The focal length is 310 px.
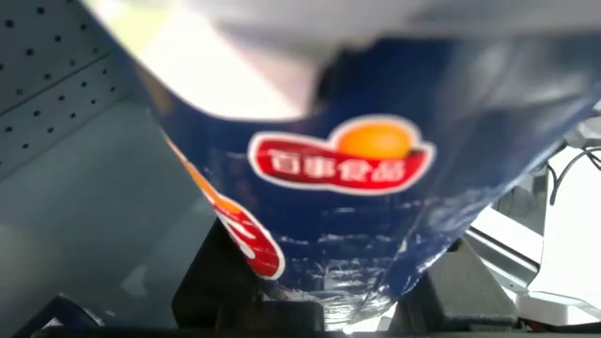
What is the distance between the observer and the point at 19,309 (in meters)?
0.226

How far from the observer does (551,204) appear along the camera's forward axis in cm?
38.4

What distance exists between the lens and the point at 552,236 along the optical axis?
0.361 meters

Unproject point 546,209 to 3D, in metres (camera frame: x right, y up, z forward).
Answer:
(0.309, -0.046, 0.380)

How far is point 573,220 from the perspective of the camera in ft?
1.227

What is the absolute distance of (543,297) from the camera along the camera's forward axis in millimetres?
326

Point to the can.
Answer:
[377,161]

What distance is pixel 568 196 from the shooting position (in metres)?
0.390

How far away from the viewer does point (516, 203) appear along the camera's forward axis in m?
0.380

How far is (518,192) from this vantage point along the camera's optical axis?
1.273 feet
